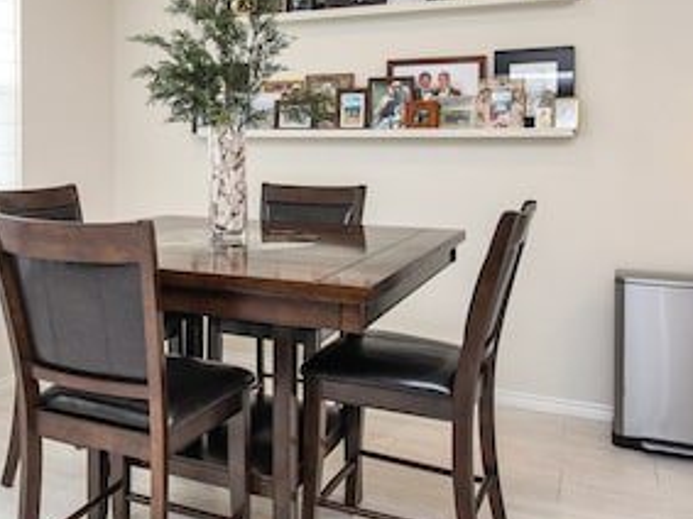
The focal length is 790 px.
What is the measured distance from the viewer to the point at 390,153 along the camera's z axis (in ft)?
13.1

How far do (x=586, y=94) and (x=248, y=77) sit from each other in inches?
75.3

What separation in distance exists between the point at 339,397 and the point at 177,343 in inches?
39.1

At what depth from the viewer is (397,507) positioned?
2.74 m

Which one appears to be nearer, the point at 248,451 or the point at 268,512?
the point at 248,451

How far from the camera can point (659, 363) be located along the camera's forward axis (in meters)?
3.41

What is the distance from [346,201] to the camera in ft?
10.3

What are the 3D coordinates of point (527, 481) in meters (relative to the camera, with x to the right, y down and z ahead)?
(0.61, 0.77, 3.08)

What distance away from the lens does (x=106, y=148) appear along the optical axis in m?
4.37

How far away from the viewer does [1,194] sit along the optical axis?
2538mm

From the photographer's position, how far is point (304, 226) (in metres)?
2.88

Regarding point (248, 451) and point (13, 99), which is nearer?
point (248, 451)

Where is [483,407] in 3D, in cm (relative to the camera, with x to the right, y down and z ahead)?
(36, 41, 240)

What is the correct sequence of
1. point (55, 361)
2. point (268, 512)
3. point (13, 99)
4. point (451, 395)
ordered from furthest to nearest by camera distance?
point (13, 99)
point (268, 512)
point (451, 395)
point (55, 361)

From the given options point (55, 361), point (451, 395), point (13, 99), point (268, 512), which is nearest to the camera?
point (55, 361)

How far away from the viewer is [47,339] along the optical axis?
175cm

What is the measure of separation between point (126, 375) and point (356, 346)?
2.90ft

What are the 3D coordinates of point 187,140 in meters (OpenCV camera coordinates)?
(-0.89, -0.66, 4.28)

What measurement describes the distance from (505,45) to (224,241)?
1.97 metres

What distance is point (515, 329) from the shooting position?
12.9 ft

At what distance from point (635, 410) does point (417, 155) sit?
55.5 inches

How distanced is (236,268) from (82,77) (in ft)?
8.70
